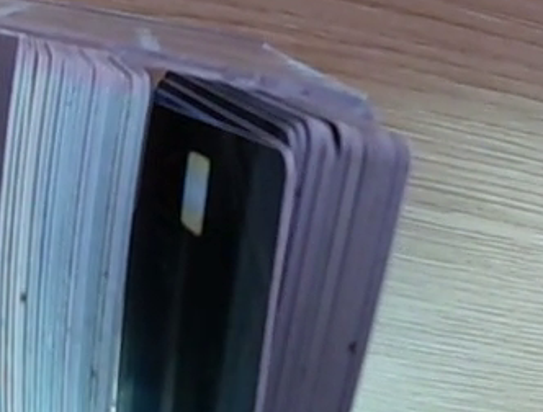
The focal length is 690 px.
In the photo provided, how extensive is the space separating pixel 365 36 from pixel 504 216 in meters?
0.053

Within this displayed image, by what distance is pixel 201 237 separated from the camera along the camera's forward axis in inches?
3.57

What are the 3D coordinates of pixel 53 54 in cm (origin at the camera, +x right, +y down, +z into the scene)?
(-3.2, -2.1, 9.4)

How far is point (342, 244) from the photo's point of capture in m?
0.083

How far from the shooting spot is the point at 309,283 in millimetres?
82

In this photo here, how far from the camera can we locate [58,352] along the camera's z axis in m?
0.102

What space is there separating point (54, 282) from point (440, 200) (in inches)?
3.60

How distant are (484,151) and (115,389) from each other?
0.096 meters

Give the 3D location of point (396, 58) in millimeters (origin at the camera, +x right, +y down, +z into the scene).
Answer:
(28, -32, 149)

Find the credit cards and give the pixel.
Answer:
[203, 296]

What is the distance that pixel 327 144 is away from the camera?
79 millimetres

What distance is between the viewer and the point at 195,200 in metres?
0.091

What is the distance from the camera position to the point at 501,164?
0.152 m

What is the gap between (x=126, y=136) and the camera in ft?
0.313

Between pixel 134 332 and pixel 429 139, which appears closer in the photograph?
pixel 134 332

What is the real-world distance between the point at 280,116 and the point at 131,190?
26 millimetres

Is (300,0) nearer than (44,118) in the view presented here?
No

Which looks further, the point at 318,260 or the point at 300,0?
the point at 300,0
